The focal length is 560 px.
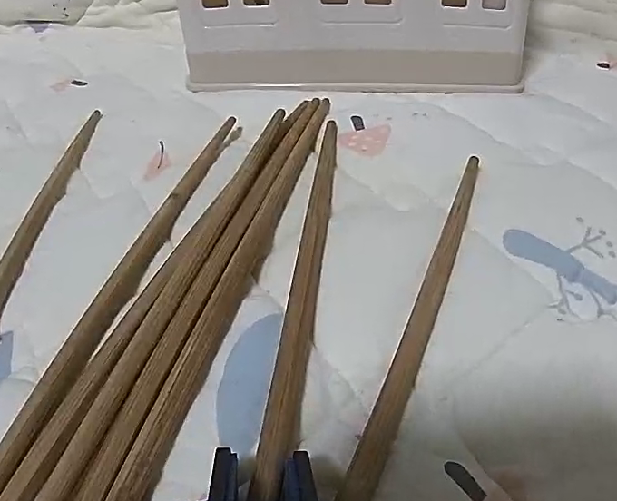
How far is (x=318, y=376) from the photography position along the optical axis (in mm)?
150

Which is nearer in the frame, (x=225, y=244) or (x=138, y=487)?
(x=138, y=487)

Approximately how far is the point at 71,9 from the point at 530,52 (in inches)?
12.93

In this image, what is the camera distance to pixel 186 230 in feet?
0.671

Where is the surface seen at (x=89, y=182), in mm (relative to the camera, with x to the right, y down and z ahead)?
(-97, -32, 238)

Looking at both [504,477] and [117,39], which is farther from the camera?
[117,39]

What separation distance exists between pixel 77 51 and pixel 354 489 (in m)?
0.364

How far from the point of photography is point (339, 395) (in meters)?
0.145

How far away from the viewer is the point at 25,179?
245 millimetres

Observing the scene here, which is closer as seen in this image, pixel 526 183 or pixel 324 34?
pixel 526 183

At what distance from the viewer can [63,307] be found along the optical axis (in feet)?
0.579

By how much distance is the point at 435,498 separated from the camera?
12.0 centimetres

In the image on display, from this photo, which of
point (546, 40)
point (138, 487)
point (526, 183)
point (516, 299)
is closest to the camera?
point (138, 487)

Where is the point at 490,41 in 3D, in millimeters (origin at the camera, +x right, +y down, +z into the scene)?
(99, -115, 278)

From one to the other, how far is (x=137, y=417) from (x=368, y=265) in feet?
0.293

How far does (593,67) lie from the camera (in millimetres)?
335

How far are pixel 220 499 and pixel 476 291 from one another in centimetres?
11.1

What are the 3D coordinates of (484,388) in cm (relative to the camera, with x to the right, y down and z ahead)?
(4.9, 3.6, 14.5)

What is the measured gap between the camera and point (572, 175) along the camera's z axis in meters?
0.227

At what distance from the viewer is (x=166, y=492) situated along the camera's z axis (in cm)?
12.3

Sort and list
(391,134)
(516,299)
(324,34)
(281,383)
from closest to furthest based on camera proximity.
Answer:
(281,383) → (516,299) → (391,134) → (324,34)

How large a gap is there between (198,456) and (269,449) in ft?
0.061

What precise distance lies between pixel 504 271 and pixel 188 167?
0.457 feet
